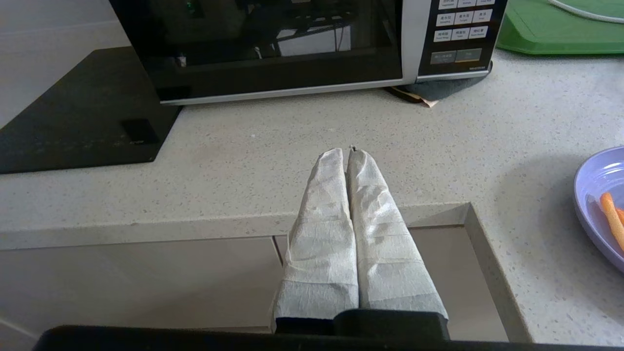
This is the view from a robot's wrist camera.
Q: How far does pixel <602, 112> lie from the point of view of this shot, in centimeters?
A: 38.2cm.
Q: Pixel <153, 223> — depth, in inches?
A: 13.8in.
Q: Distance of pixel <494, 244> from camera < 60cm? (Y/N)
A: Y.
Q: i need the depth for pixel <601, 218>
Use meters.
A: 0.280m.
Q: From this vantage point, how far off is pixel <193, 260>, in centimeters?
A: 40.6cm.
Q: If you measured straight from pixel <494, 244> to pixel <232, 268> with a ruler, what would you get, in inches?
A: 12.3in.
